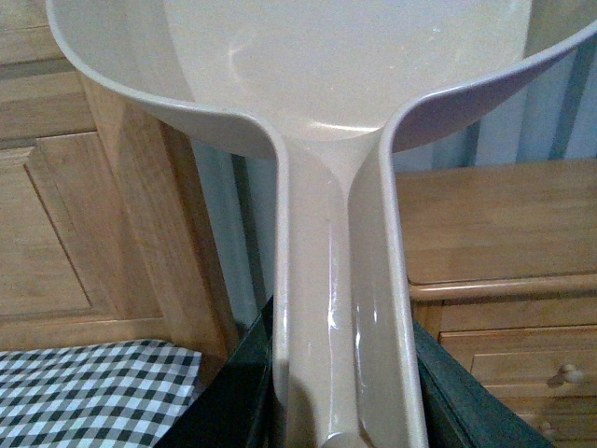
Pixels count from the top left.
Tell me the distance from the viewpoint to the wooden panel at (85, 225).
~37.5 cm
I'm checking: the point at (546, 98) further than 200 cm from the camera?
no
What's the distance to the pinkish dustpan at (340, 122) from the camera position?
~17.2 cm
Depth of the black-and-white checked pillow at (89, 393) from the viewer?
~34.7 cm
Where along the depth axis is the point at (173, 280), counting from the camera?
~39.4 cm
